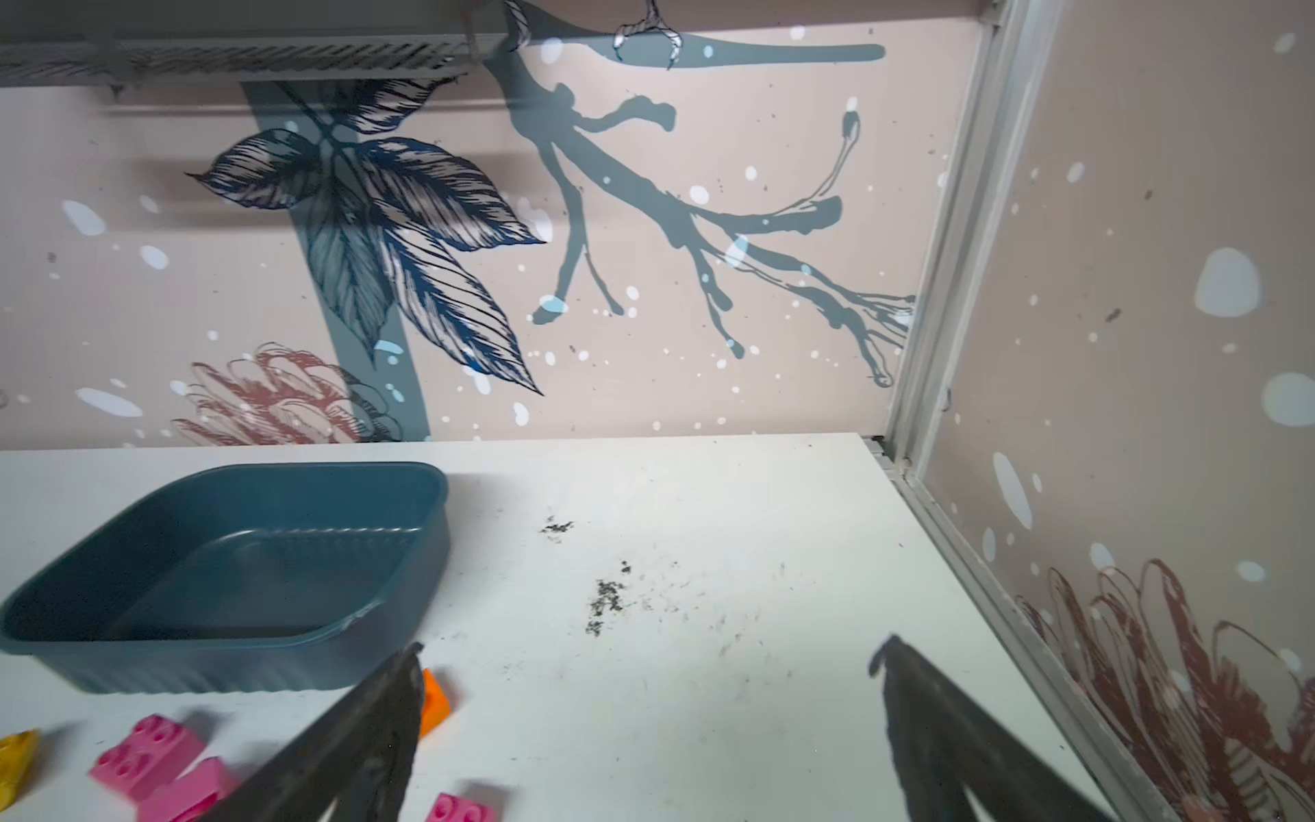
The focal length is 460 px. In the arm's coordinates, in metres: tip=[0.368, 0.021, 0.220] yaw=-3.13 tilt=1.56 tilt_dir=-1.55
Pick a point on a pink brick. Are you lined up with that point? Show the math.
Pink brick: at (189, 794)
Spot straight below the gripper: below the picture
Gap right in the picture ~ -0.237 m
Gap up in the picture ~ 0.064 m
Picture right, in the arm's axes = (cos(yaw), sin(yaw)) = (cos(-3.13), sin(-3.13)) = (-1.000, -0.012)
Picture up, in the arm's axes = (-sin(yaw), cos(yaw)) = (0.012, -1.000)
Move = gap right * picture right + gap up * picture up = -0.237 * (-1.000, -0.012) + 0.064 * (0.012, -1.000) = (0.238, -0.061) m
Goal = tip + move = (0.368, 0.021) + (0.238, -0.061) = (0.606, -0.040) m
Length of the move = sqrt(0.238**2 + (-0.061)**2) = 0.246 m
Lined up (within 0.02 m)? 0.246 >= 0.02, so no
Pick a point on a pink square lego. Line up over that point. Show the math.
Pink square lego: at (144, 763)
Spot straight below the gripper: below the picture
Gap right in the picture ~ -0.283 m
Gap up in the picture ~ 0.081 m
Picture right, in the arm's axes = (cos(yaw), sin(yaw)) = (cos(-3.13), sin(-3.13)) = (-1.000, -0.012)
Picture up, in the arm's axes = (-sin(yaw), cos(yaw)) = (0.012, -1.000)
Move = gap right * picture right + gap up * picture up = -0.283 * (-1.000, -0.012) + 0.081 * (0.012, -1.000) = (0.284, -0.078) m
Goal = tip + move = (0.368, 0.021) + (0.284, -0.078) = (0.652, -0.057) m
Length of the move = sqrt(0.284**2 + (-0.078)**2) = 0.295 m
Lined up already (within 0.02 m)? 0.295 >= 0.02, so no
